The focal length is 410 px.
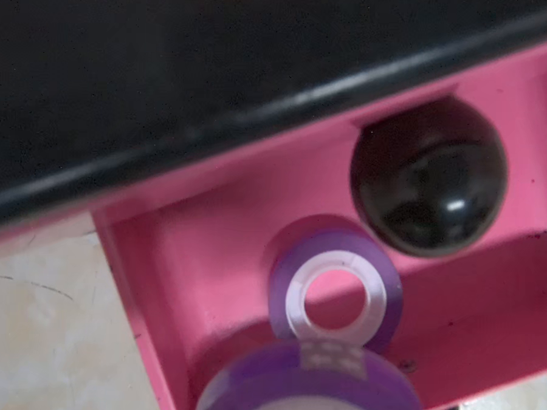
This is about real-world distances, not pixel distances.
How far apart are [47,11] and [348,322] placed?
0.146 m

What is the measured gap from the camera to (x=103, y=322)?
0.761 feet

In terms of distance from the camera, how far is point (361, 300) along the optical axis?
166 mm

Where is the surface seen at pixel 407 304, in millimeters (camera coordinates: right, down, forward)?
(56, 38, 165)

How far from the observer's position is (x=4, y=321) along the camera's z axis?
0.233 meters

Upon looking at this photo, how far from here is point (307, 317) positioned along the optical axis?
0.535 feet

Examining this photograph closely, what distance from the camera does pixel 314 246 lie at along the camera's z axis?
0.508 feet

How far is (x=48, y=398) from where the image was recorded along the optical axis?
235mm

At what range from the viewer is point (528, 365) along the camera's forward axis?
0.433 feet

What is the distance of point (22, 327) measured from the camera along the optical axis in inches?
9.19

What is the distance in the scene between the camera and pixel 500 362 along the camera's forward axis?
0.137 meters

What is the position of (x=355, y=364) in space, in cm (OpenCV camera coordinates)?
(1.6, 2.8, 7.7)

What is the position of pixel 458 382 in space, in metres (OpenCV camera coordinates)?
(0.064, 0.057, 0.135)

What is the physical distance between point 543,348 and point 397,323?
51mm
